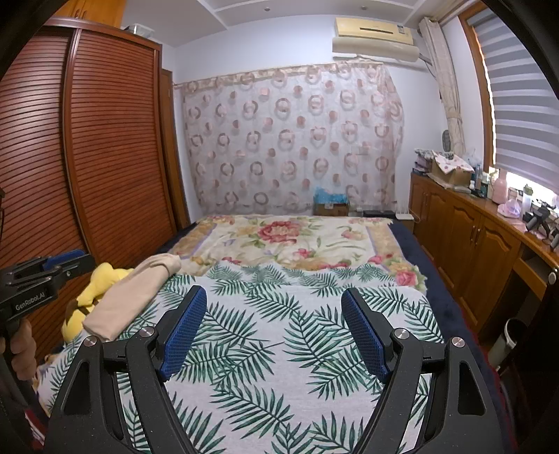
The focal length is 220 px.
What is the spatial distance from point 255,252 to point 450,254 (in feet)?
4.51

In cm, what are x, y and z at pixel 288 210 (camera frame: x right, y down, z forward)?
(15.1, -21.2, 217.4)

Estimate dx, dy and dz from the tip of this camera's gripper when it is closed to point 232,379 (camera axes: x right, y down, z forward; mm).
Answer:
(-56, 162, 107)

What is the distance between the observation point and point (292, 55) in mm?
1557

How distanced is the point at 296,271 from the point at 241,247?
0.41 m

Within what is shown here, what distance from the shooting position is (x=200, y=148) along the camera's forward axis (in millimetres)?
2066

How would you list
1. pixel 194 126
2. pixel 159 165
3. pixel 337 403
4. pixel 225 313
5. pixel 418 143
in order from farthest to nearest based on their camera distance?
pixel 194 126, pixel 418 143, pixel 159 165, pixel 225 313, pixel 337 403

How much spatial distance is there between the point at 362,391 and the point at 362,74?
2.24m

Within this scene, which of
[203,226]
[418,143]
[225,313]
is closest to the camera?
[225,313]

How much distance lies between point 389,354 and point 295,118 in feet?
6.83

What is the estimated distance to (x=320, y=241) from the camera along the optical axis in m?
1.16

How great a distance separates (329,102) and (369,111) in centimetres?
38.1

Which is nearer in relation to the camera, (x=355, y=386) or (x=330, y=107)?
(x=355, y=386)

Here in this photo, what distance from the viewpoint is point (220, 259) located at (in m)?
1.06

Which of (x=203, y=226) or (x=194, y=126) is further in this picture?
(x=194, y=126)

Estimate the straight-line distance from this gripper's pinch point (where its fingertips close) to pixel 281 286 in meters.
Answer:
0.30

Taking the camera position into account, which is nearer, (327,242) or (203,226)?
(327,242)

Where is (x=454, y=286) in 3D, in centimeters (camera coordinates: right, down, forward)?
(127.7, 38.6, 108.8)

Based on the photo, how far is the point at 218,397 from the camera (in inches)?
8.21

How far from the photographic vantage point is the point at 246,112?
73.06 inches

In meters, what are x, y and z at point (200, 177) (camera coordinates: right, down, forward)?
(-0.799, -0.585, 2.202)

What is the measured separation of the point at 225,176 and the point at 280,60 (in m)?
1.33

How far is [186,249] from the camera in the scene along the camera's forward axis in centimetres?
109.3

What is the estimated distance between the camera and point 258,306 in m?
0.37

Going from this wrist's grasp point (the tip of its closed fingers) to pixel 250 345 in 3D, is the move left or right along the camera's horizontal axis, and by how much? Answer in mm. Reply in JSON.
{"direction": "left", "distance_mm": 35}

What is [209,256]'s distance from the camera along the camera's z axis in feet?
3.56

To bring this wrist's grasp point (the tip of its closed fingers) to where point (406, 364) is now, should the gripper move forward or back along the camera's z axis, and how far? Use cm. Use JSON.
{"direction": "back", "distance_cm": 7.6}
